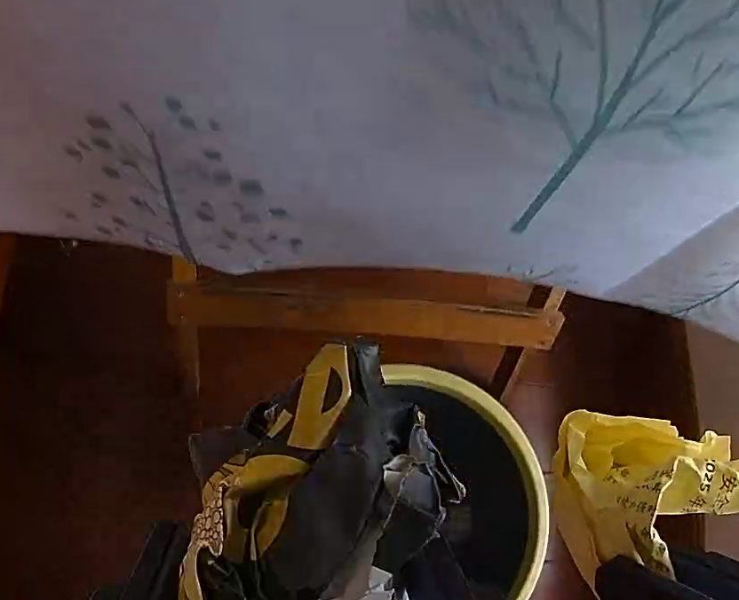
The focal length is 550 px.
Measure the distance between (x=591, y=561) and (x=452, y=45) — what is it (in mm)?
131

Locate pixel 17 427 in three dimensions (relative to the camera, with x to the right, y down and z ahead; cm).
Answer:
(-41.4, 13.7, 53.3)

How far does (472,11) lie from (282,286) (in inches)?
17.21

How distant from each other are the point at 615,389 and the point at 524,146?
0.745 meters

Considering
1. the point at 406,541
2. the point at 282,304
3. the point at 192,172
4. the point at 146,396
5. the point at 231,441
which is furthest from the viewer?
the point at 146,396

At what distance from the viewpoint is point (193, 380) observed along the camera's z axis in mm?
593

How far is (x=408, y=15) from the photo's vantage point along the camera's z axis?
0.090 meters

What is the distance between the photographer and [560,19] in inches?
3.47

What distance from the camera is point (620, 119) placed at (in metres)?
0.110

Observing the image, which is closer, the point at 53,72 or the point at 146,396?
the point at 53,72

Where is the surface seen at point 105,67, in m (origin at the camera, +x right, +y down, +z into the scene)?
(-0.050, -0.050, 0.094)

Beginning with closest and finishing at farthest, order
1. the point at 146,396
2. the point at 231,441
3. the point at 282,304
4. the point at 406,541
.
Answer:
the point at 406,541 < the point at 231,441 < the point at 282,304 < the point at 146,396

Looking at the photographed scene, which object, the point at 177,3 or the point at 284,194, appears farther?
the point at 284,194

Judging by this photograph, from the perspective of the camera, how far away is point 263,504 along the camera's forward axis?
81 mm

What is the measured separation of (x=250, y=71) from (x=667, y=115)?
0.090m

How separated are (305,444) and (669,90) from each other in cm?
10.5

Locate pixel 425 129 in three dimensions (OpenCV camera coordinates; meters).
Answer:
(0.013, -0.038, 0.118)

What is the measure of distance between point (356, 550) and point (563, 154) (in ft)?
0.327

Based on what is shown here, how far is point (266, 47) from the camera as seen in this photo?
9.5cm

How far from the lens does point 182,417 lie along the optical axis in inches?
23.38

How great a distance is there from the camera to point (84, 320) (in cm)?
60.8

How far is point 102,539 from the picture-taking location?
0.514 metres
